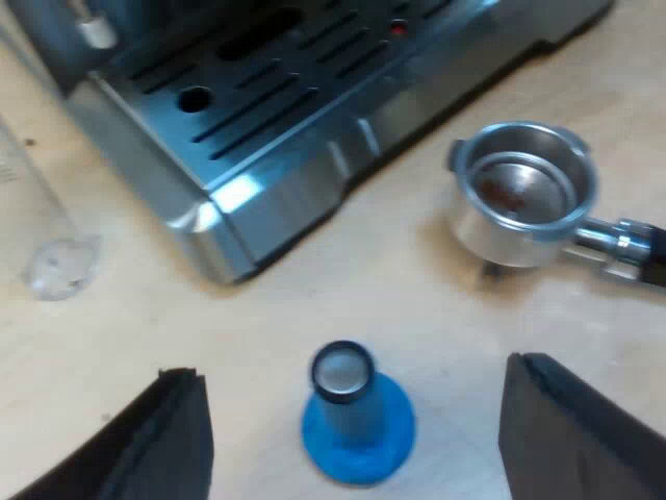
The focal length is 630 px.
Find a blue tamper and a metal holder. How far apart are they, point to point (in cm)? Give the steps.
Blue tamper: at (357, 417), depth ≈ 22.9 cm
Metal holder: at (521, 193), depth ≈ 28.7 cm
Offset in the image plane ≈ 11.6 cm
Depth offset = 28.7 − 22.9 = 5.8 cm
Straight-line distance = √(offset in the image plane² + depth offset²) = √(11.6² + 5.8²) = 13.0 cm
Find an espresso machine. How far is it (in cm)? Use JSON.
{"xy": [281, 115], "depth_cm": 31.3}
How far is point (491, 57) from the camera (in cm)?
35.0
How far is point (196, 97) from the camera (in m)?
0.330
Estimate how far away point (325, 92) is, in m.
0.318
